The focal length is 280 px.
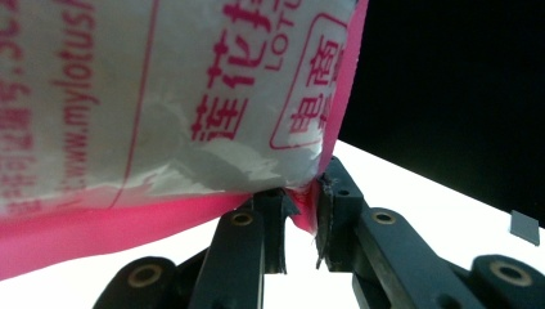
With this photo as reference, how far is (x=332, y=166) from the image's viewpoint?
0.311ft

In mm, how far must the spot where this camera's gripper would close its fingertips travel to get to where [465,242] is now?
175

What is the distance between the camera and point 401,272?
0.052m

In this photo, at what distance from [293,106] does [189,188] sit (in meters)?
0.032

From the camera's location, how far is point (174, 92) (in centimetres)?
5.0

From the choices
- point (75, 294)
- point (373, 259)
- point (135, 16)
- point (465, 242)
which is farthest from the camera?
point (465, 242)

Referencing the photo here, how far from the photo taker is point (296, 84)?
62 millimetres

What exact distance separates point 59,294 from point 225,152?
5.56 inches

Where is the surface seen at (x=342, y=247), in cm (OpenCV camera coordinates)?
(2.0, 2.7, 7.9)

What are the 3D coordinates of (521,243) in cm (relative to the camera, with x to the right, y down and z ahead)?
(19.2, 6.9, 21.2)

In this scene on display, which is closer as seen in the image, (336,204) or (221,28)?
(221,28)

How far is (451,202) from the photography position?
0.247 m

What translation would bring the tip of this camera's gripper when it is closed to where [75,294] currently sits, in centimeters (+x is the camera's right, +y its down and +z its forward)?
(-11.0, 6.4, 2.7)

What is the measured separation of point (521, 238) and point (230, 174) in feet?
0.853

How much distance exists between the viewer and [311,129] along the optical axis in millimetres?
74

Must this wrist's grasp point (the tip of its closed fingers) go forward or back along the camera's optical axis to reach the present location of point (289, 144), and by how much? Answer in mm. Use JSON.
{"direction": "back", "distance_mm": 39}

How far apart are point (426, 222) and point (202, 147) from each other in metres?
0.220

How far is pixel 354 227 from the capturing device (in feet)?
0.253

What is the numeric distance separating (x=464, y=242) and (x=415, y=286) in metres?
0.202

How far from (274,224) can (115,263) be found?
12.3 cm

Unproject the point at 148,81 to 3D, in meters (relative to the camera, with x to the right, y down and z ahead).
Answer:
(-0.021, -0.012, 0.047)

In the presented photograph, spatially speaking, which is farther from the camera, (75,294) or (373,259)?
(75,294)

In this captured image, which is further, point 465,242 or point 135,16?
point 465,242

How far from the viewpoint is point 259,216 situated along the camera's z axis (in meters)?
0.072

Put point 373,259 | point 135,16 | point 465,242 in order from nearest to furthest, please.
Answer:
point 135,16, point 373,259, point 465,242

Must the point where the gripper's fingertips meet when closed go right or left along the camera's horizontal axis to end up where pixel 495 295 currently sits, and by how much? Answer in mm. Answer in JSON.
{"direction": "right", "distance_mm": 30}

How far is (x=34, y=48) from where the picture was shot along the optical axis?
38 mm
